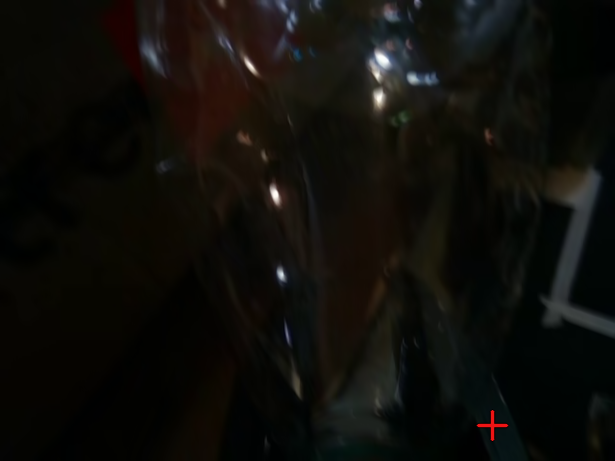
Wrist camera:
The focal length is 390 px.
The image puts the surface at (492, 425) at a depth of 0.07 m.
